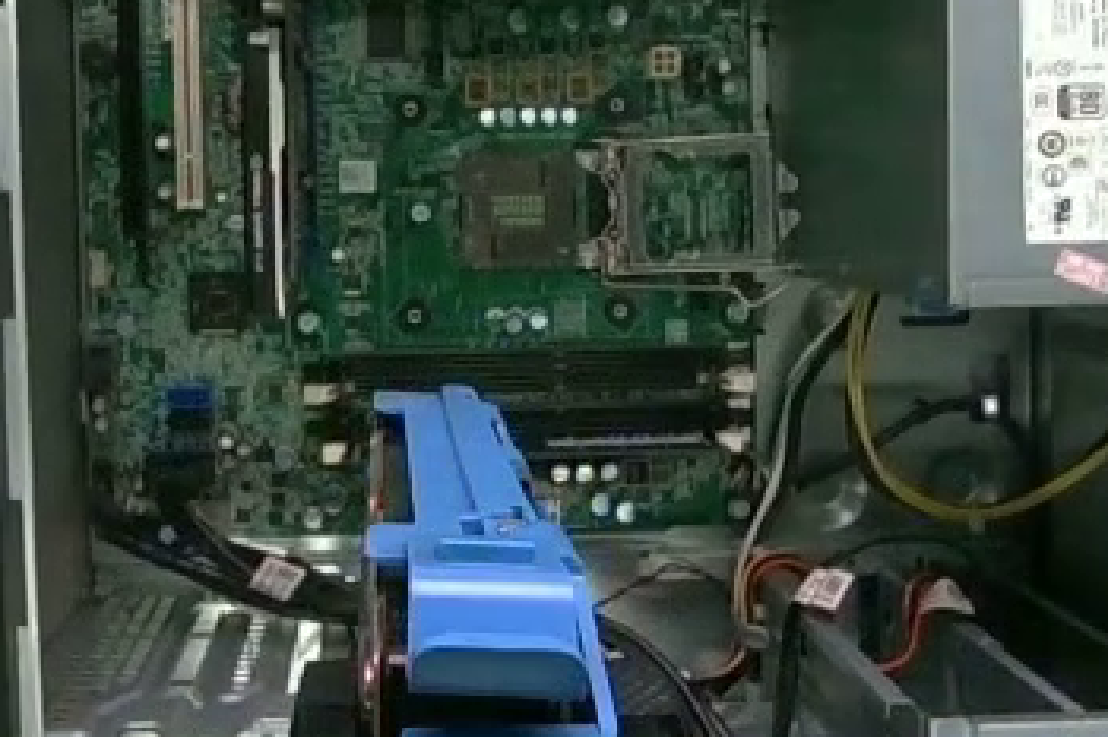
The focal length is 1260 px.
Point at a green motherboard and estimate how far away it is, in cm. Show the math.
Location: (390, 159)
Opposite edges: (87, 206), (774, 195)
Apparent size = √((774 − 87)² + (206 − 195)²) = 687 px
True size ≈ 24.4 cm
Distance from the camera = focal length × true size ÷ apparent size = 1260 × 24.4 ÷ 687 = 44.8 cm
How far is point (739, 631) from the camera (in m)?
0.439
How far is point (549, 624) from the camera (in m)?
0.130
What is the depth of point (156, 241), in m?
0.456
